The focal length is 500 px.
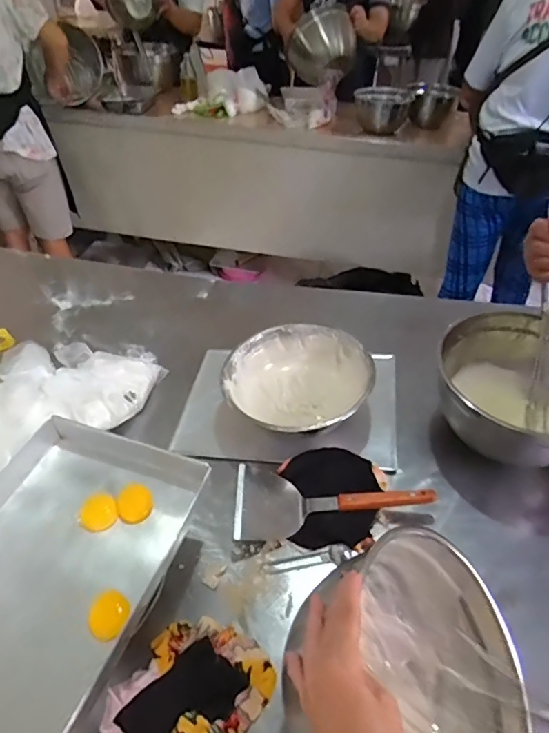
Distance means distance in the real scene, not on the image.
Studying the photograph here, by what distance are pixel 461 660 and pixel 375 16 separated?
203.6cm

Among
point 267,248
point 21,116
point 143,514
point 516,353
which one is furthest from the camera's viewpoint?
point 267,248

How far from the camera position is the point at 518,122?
1295 millimetres

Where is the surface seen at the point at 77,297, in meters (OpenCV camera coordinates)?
(-0.418, -0.146, 1.070)

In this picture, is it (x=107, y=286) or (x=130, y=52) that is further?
(x=130, y=52)

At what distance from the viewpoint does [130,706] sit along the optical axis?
21.26 inches

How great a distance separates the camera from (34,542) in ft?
1.93

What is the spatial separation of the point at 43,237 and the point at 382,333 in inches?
59.76

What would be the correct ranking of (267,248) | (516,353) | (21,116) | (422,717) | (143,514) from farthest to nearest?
(267,248) > (21,116) > (516,353) > (143,514) > (422,717)

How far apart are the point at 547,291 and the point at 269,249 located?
202.8 centimetres

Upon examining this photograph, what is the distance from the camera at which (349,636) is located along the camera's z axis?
1.153ft

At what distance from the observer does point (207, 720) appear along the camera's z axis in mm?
496

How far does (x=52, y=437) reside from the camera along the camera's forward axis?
0.69 metres

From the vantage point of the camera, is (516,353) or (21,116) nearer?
(516,353)

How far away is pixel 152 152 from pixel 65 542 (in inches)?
79.96

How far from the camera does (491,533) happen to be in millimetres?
670

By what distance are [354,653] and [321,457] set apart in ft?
1.36

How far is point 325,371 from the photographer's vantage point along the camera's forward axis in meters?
0.86

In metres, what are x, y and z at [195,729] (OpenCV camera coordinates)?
(-0.077, 0.352, 0.490)

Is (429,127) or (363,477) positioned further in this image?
(429,127)

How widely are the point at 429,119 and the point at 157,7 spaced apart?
1105 mm

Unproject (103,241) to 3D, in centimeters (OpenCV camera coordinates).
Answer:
(-90.9, -66.3, 268.2)

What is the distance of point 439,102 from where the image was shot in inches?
71.28
